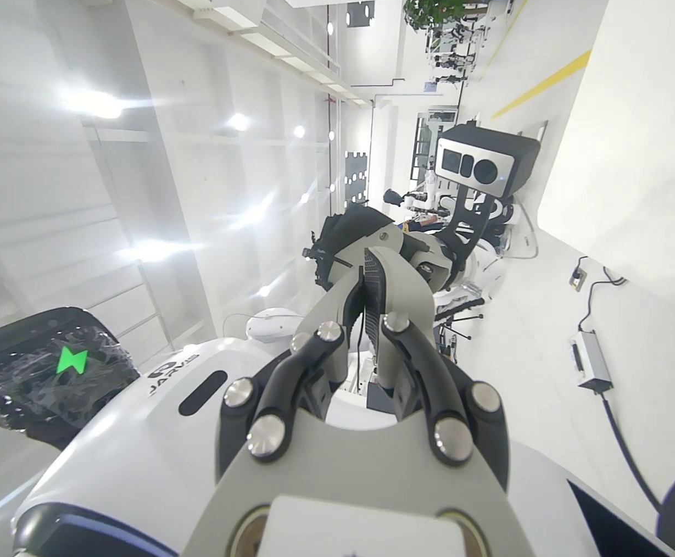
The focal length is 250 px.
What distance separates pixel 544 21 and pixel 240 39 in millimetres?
5077

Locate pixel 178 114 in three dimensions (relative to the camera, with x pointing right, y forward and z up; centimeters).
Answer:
(-257.7, 416.0, 271.9)

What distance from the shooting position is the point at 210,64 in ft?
14.34

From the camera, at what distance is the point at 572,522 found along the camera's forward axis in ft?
0.80

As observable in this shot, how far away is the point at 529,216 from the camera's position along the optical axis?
7.004ft

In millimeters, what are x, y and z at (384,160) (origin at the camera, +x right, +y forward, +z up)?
(1463, 7061, 3588)

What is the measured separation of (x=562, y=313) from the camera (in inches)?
56.73

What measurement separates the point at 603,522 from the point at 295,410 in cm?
55.8

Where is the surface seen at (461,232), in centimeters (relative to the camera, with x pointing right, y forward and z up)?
(13.0, 23.8, 4.8)

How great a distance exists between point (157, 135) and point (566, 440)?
18.888ft

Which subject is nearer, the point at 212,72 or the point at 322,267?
the point at 322,267

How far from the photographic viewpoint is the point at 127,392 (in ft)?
1.28

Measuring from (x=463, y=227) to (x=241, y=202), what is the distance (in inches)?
224.37

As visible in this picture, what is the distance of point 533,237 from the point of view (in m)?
1.96

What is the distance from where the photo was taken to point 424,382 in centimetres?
6.9

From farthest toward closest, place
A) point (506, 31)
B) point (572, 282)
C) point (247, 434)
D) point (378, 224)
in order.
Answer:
1. point (506, 31)
2. point (572, 282)
3. point (378, 224)
4. point (247, 434)

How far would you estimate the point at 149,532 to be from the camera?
0.918 ft

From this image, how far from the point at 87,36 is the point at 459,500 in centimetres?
540.4

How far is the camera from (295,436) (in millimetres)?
64

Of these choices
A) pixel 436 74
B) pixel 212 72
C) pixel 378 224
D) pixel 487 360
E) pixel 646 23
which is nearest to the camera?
pixel 378 224

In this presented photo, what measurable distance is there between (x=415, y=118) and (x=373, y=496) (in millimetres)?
7900

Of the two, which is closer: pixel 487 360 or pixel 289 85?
pixel 487 360

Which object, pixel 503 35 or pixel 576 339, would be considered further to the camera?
pixel 503 35
